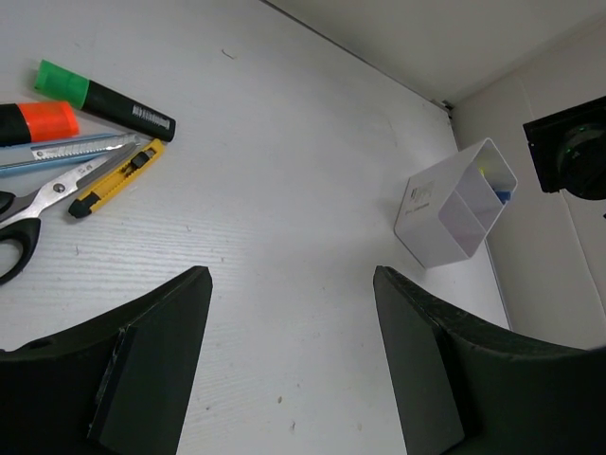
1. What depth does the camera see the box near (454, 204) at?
52.1 centimetres
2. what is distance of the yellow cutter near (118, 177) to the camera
29.2 centimetres
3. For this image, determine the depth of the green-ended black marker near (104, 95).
29.2 centimetres
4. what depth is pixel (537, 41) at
69.7 centimetres
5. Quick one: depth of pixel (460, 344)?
7.0 centimetres
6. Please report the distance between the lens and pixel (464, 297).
62.8 centimetres
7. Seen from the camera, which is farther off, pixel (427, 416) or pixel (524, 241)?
pixel (524, 241)
